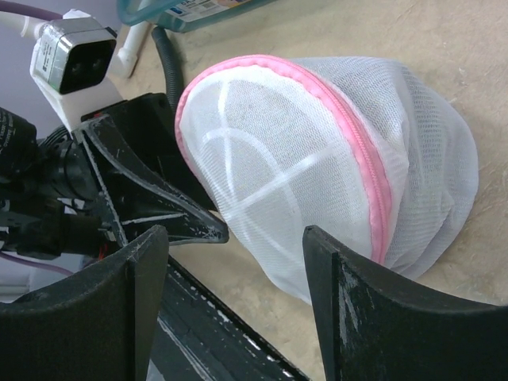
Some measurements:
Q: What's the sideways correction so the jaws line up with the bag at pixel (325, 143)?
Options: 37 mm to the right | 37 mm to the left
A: 37 mm to the right
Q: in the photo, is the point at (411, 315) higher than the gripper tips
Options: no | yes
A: no
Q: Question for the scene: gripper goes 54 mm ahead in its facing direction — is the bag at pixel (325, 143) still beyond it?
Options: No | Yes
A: No
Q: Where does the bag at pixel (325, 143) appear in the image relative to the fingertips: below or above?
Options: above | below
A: above
